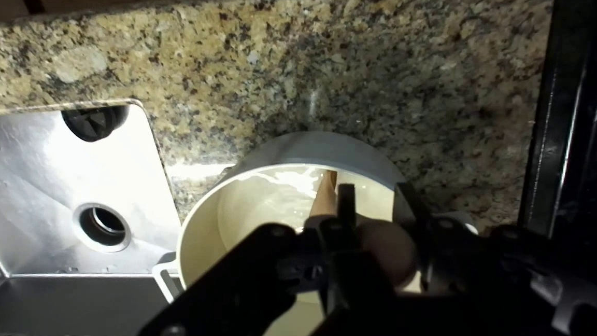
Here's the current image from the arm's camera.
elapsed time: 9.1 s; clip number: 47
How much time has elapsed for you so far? 9.1 s
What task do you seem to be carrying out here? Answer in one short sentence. I seem to be stirring something with a wooden utensil.
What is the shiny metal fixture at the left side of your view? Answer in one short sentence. It is a stainless steel sink with a round drain.
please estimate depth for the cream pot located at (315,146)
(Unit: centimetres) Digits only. 33.4
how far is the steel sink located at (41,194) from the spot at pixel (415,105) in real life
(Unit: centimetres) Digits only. 67.6
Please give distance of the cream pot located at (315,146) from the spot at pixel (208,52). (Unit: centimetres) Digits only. 14.3
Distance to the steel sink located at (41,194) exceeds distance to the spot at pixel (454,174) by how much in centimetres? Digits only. 30.6
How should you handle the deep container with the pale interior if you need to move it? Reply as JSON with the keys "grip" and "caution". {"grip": "hold it firmly by its side handle and support the other side", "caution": "keep it level and move slowly, since it may hold liquid and could be hot"}
